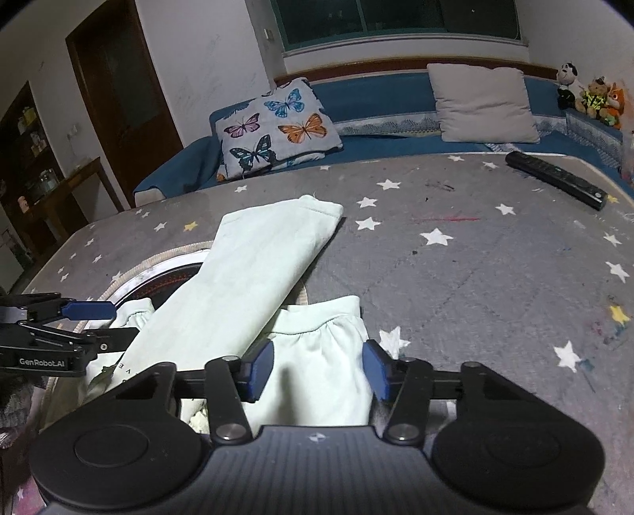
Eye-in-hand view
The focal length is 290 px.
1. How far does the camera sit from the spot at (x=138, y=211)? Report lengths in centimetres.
53.6 cm
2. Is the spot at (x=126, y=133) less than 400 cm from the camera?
Yes
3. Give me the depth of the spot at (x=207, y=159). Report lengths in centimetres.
163.4 cm
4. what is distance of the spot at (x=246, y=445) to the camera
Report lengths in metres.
0.052 m
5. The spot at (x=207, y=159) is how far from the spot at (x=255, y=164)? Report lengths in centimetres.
46.6 cm
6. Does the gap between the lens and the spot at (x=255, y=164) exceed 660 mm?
Yes
